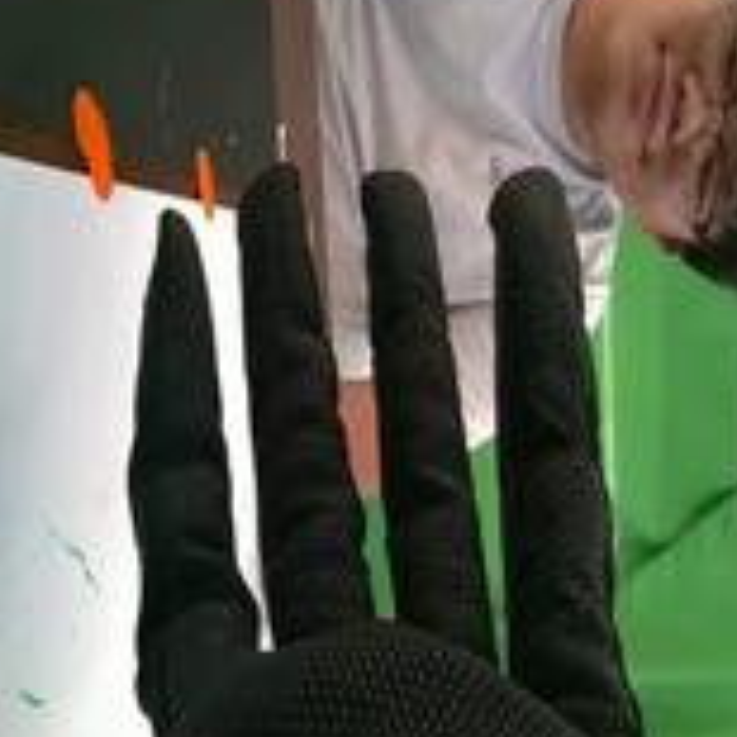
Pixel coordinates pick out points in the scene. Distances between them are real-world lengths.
Between the point at column 668, row 278 and the point at column 78, row 325, the distance is 55 inches.
The front-to-back separation from the point at column 78, row 349 back to the point at column 225, row 78 is 5 inches.
The point at column 668, row 278 lies at roughly 51 inches from the camera.
Of the point at column 26, row 530 and the point at column 92, row 173, the one in front from the camera's view is the point at column 26, row 530.
By my estimate, the point at column 78, row 325 is 7 inches from the camera.
The camera sees the point at column 653, row 349 at a depth of 51 inches.
A string stretched from the point at column 78, row 349 to the point at column 653, row 349 would measure 55 inches.
